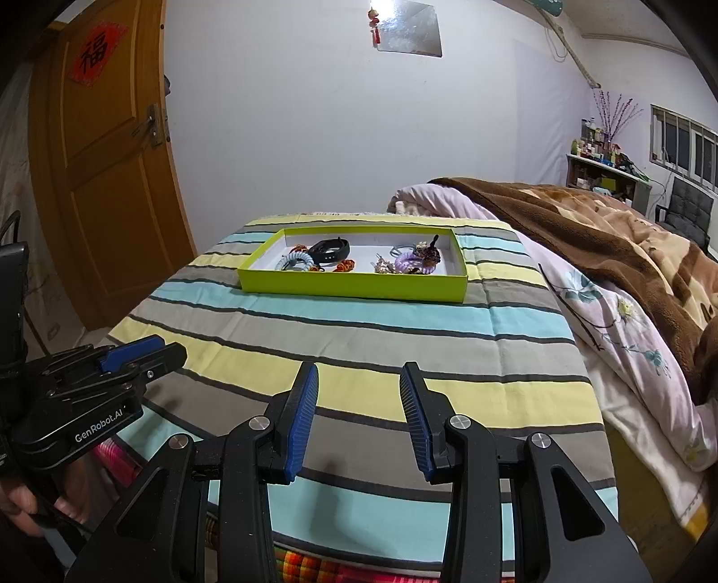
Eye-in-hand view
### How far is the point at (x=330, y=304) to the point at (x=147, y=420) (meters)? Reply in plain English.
distance from the point at (x=330, y=304) to the point at (x=147, y=420) is roughly 0.228 meters

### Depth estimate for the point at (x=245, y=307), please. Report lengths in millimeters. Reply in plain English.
The point at (x=245, y=307) appears at a camera distance of 313 millimeters.

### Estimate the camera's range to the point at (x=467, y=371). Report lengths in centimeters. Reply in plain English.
The estimated depth of the point at (x=467, y=371) from the camera is 21.3 centimeters.

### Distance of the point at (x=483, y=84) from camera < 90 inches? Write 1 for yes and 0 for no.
1

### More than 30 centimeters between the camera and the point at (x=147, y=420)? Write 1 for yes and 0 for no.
0

